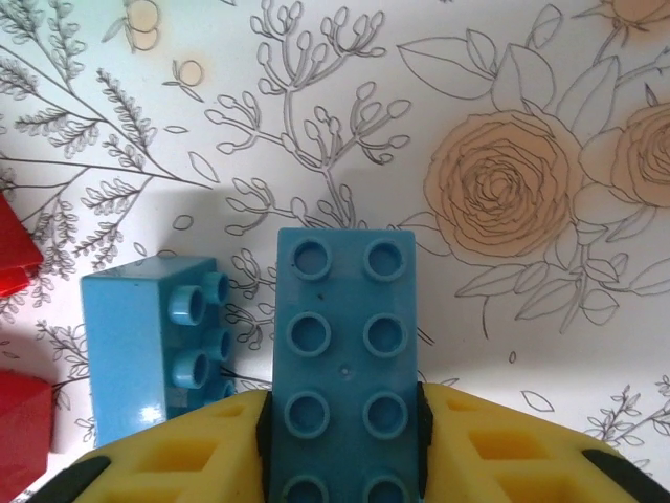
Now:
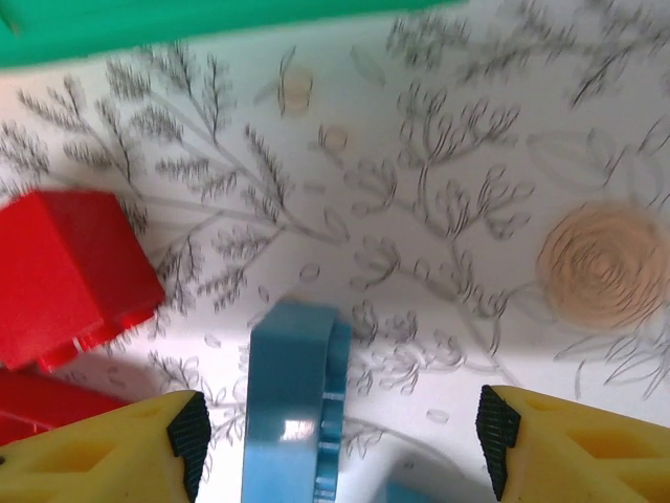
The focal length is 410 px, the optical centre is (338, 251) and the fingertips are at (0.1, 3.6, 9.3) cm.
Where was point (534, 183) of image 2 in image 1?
[410, 98]
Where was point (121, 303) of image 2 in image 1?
out of view
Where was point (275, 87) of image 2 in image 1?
[122, 23]
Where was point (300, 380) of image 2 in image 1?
[138, 332]
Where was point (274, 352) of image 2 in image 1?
[107, 303]
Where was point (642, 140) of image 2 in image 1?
[527, 35]
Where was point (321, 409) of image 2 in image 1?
[164, 361]
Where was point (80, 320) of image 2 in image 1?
out of view
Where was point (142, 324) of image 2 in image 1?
[26, 292]
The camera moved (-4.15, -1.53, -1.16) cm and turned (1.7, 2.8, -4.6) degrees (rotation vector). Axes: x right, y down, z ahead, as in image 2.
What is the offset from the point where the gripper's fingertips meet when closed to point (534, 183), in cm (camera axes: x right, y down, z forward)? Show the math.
In image 1: (410, 98)
Lens distortion: small
Without the rotation = (410, 98) rotated by (-1.7, -2.8, 4.6) degrees = (400, 118)
Shift in x = 400 - 534 = -134 px
Pixels from centre = 400 - 338 = 62 px
Depth = (focal length · move right - pixels from centre · move ahead) / shift = (410 · (-4.15) - 62 · (-1.16)) / (-134) = (-1701.5 - (-71.92)) / (-134) = -1629.58 / (-134) = 12.2 cm
Right of the camera = (x - centre x) · depth / focal length = (534 - 338) · 12.2 / 410 = 5.8 cm
Down from the camera = (y - centre y) · depth / focal length = (183 - 251) · 12.2 / 410 = -2.0 cm
From the fingertips = (right, down, depth) - fingertips = (5.8, -2.0, 12.2) - (0.1, 3.6, 9.3) = (5.7, -5.6, 2.9) cm
Between the fingers? no
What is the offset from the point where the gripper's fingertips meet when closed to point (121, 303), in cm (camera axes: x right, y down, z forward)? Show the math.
In image 1: out of view, so can't triangulate
Depth by eye ≈ 11.1 cm
Right of the camera = (x - centre x) · depth / focal length = (121 - 338) · 11.1 / 410 = -5.9 cm
Down from the camera = (y - centre y) · depth / focal length = (303 - 251) · 11.1 / 410 = 1.4 cm
From the fingertips = (right, down, depth) - fingertips = (-5.9, 1.4, 11.1) - (0.1, 3.6, 9.3) = (-6.0, -2.2, 1.8) cm
Between the fingers? no
